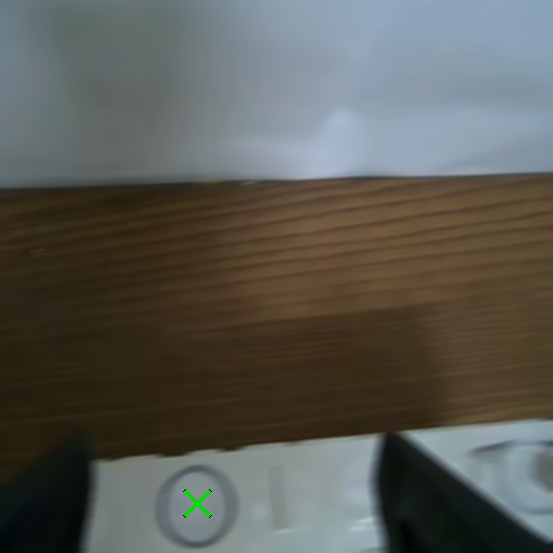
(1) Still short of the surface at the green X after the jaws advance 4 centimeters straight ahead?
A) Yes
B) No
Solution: B
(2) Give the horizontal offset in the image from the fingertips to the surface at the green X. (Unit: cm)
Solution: left by 1.1 centimeters
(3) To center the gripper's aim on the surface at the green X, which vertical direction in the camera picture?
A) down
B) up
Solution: A
